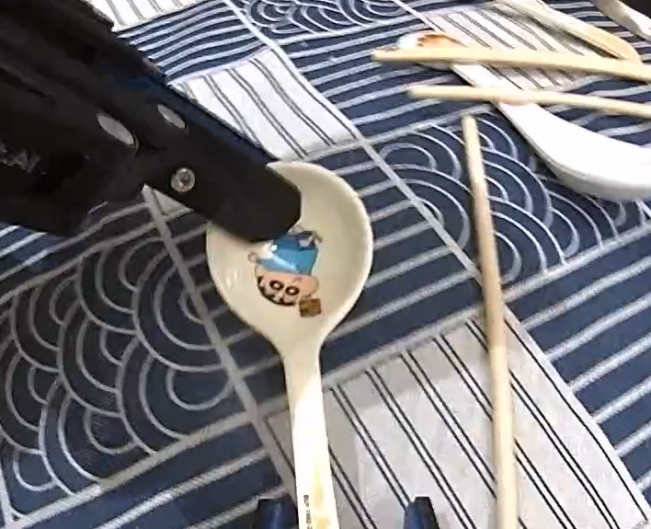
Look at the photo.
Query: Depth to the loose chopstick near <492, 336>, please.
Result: about 14.5 centimeters
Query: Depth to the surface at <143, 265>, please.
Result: about 16.7 centimeters
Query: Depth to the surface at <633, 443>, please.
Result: about 12.7 centimeters
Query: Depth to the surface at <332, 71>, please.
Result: about 22.3 centimeters
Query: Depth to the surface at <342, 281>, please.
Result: about 14.1 centimeters
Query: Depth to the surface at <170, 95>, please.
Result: about 12.7 centimeters
